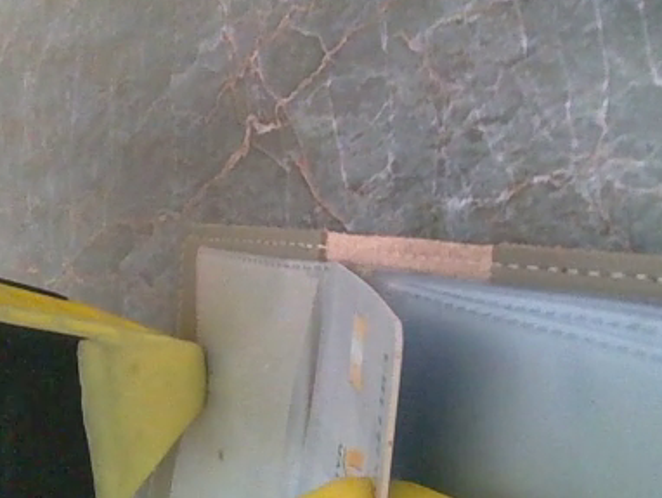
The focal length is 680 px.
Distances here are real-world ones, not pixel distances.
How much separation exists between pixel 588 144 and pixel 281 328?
7.5cm

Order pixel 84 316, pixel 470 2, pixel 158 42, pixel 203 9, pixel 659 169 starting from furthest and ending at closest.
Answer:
1. pixel 158 42
2. pixel 203 9
3. pixel 84 316
4. pixel 470 2
5. pixel 659 169

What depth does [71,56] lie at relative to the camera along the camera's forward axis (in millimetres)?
261

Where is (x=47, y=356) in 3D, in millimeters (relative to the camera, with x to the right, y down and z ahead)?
(-50, 19, 123)

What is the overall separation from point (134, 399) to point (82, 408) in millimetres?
13

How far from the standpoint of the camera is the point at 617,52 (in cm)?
8.7

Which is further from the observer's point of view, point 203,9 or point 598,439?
point 203,9

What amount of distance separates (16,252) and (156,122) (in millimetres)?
142

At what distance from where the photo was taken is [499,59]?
0.103m

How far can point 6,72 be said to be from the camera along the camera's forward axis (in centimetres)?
33.5

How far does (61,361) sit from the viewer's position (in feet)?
0.408

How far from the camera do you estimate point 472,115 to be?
107 millimetres

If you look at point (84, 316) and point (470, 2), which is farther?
point (84, 316)

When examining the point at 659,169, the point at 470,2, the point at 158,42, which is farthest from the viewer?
the point at 158,42

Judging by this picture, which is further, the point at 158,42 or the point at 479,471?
the point at 158,42

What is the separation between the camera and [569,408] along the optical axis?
86 mm

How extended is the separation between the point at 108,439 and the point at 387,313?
0.065m

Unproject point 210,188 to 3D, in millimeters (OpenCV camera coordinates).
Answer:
(-30, -15, 172)

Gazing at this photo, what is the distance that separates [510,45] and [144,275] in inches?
5.23

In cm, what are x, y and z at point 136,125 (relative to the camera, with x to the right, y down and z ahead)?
(-5.9, -3.7, 21.0)

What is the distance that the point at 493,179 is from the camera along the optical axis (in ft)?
0.336

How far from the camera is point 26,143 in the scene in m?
0.302

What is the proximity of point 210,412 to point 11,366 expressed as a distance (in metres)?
0.054
